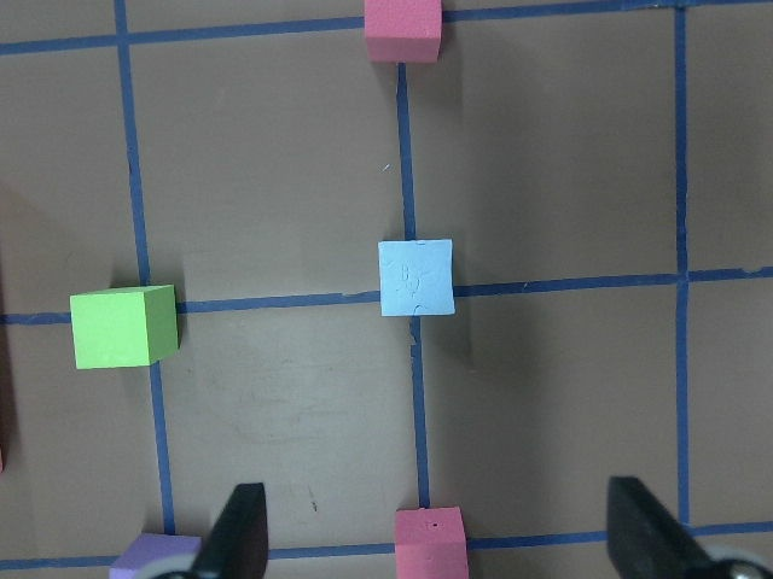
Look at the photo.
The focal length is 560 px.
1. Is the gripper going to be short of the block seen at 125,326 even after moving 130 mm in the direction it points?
yes
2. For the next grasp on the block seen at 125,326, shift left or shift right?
left
